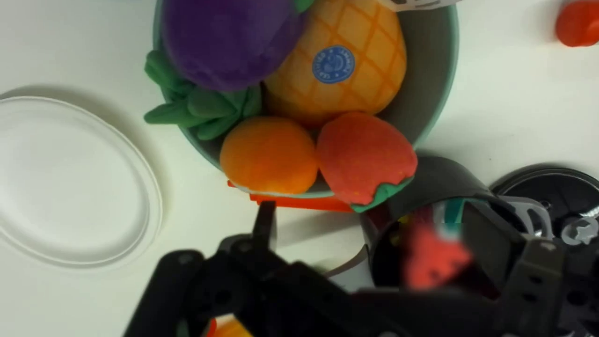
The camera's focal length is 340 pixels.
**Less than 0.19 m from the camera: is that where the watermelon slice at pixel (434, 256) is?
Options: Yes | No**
No

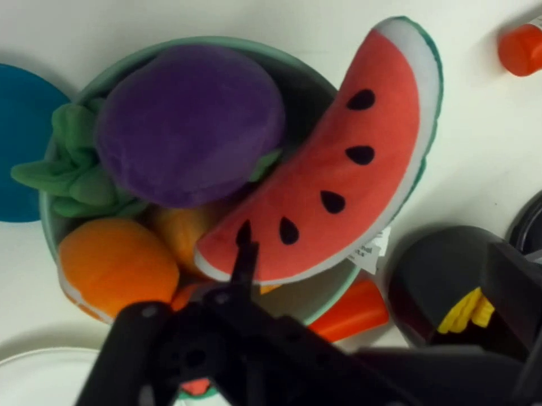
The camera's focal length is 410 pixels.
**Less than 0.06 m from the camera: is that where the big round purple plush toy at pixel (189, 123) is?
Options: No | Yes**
No

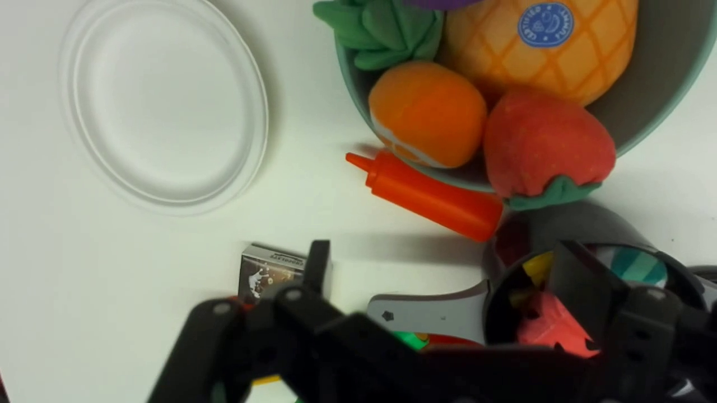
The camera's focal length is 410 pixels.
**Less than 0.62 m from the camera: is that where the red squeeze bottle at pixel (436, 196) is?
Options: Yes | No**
Yes

